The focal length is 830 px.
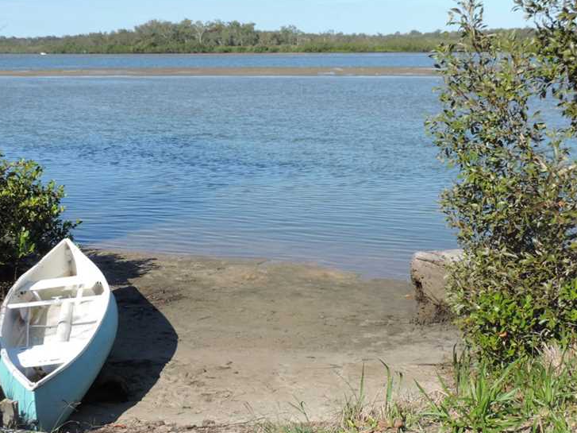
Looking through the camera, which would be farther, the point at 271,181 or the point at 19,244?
the point at 271,181

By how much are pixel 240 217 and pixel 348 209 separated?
239 cm

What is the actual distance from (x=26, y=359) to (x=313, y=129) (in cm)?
2450

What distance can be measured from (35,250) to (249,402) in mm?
4380

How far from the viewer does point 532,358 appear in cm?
717

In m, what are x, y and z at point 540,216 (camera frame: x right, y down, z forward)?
(2.07, 0.00, 6.78)

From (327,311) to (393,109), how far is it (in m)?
28.0

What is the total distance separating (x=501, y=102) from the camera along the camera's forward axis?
6.97 metres

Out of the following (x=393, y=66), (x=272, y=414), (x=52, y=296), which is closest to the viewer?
(x=272, y=414)

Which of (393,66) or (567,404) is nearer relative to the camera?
(567,404)

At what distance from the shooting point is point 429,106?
39.5m

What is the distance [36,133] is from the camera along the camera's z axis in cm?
3161

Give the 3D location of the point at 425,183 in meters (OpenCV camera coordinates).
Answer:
(3.47, -0.82, 20.92)

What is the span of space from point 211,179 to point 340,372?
13.4 metres

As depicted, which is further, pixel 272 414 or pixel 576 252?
pixel 272 414

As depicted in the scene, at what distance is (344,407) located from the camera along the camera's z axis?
22.9 feet

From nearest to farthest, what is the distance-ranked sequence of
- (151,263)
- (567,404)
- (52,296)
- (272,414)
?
(567,404)
(272,414)
(52,296)
(151,263)

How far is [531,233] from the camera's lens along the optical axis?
7.22m

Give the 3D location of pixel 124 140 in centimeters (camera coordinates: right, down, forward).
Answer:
(-599, -278, 2997)

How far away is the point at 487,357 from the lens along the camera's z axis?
7.48m

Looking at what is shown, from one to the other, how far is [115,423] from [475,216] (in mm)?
3972

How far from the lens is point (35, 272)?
10.6 m

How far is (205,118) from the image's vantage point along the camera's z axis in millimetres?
36356
